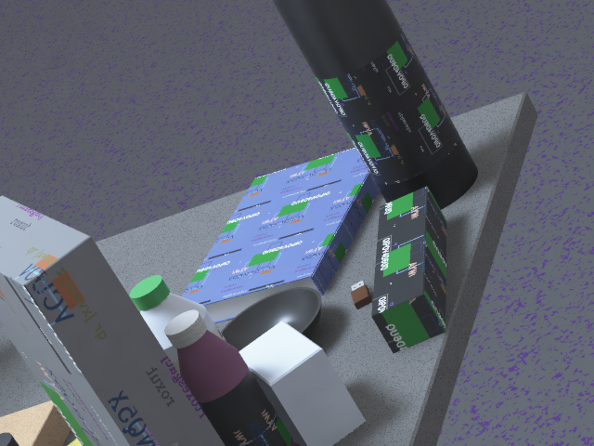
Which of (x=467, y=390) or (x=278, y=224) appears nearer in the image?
(x=278, y=224)

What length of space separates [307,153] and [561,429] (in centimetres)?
146.9

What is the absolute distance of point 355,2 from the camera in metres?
1.73

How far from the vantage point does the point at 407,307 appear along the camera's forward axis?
1.61 metres

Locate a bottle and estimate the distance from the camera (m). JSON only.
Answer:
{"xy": [225, 386], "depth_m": 1.518}

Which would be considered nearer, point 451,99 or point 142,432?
point 142,432

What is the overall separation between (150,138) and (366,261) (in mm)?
3055

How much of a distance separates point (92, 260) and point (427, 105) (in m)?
0.52

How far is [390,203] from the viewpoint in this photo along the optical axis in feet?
5.83

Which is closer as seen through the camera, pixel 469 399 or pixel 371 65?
pixel 371 65

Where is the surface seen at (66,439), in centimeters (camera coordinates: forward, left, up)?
(179.7, 20.6, -19.3)

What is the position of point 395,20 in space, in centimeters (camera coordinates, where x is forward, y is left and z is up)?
(177.4, -8.7, 17.8)

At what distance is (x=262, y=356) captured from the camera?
156.8cm

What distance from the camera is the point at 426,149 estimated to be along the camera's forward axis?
1.79 meters

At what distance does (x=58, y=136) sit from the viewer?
519.1 cm

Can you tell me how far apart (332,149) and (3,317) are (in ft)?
8.97

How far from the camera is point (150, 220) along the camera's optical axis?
4.37 metres

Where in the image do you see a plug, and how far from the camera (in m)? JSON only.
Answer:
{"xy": [360, 295], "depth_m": 1.732}

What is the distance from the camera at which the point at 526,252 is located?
3.40 m
